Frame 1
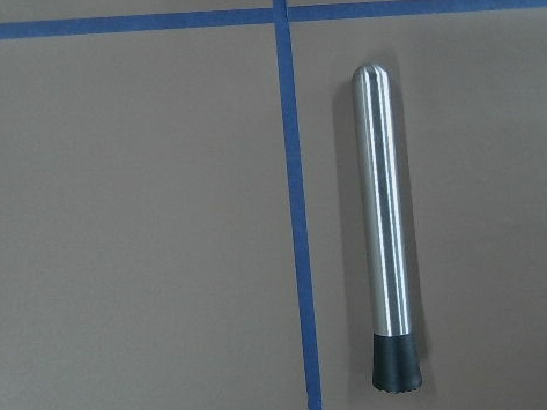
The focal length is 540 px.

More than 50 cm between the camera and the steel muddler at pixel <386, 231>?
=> No.
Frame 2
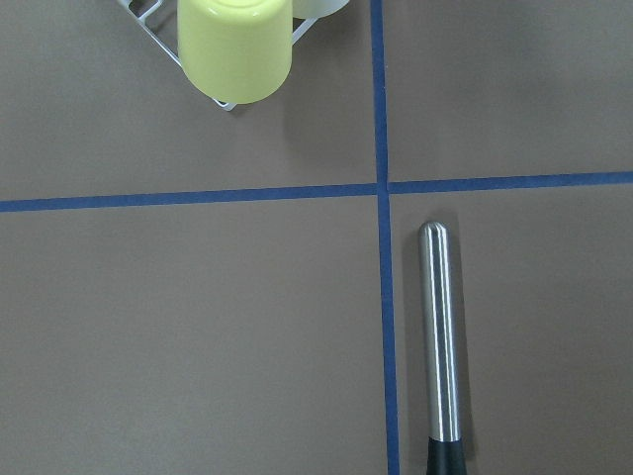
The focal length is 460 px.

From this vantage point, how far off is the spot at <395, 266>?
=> About 38.3 cm.
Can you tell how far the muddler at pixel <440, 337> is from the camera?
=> About 37.2 cm.
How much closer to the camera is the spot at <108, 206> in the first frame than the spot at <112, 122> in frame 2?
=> 5.3 cm.
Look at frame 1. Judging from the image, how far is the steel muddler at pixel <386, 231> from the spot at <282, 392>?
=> About 12.7 cm.
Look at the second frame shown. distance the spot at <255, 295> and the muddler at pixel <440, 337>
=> About 15.7 cm.
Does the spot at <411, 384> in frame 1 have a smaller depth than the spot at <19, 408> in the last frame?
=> Yes.
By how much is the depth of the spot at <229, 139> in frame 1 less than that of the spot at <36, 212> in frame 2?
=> 5.6 cm.
